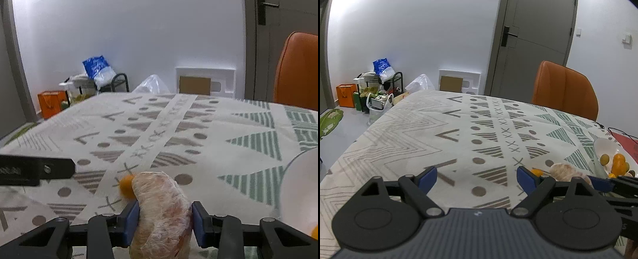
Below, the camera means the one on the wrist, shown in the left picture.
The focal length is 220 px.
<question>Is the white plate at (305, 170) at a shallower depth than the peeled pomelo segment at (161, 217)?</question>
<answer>No</answer>
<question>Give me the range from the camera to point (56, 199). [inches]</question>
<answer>8.7 in</answer>
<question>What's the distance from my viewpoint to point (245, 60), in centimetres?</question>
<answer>144.9 cm</answer>
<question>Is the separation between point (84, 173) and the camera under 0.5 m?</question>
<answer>Yes</answer>
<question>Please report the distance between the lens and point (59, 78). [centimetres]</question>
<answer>226.9 cm</answer>
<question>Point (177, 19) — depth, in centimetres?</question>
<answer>152.6 cm</answer>
